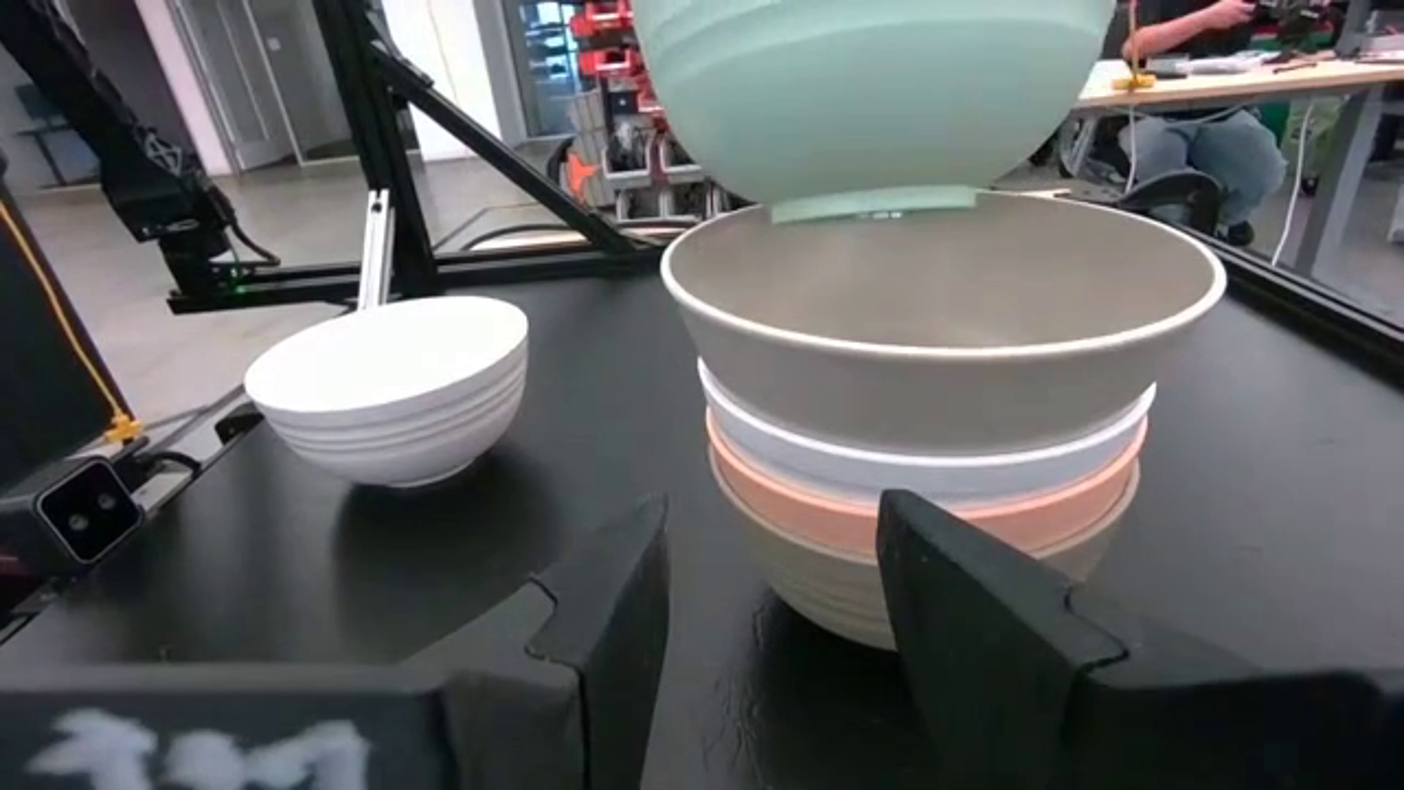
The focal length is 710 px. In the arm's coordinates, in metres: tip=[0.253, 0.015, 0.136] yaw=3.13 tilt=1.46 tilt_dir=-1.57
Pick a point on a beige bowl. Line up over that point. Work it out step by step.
Beige bowl: pixel (944, 308)
Spot straight below the gripper: below the picture
Error right in the picture ~ 0.085 m
Error up in the picture ~ 0.192 m
Picture right, in the arm's axes = (cos(yaw), sin(yaw)) = (cos(3.13), sin(3.13)) = (-1.000, 0.012)
Picture up, in the arm's axes = (-sin(yaw), cos(yaw)) = (-0.012, -1.000)
Move = error right * picture right + error up * picture up = 0.085 * (-1.000, 0.012) + 0.192 * (-0.012, -1.000) = (-0.087, -0.191) m
Target = tip + move = (0.253, 0.015) + (-0.087, -0.191) = (0.166, -0.176) m
Distance to move = sqrt((-0.087)**2 + (-0.191)**2) = 0.210 m
Already lined up (within 0.02 m)? 0.210 >= 0.02, so no
